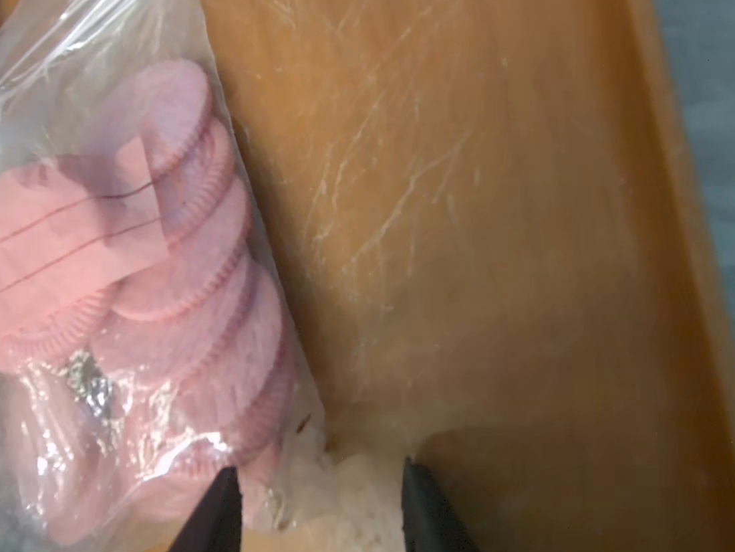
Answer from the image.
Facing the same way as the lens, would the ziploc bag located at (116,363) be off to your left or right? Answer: Left
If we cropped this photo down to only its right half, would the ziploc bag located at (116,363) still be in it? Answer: No
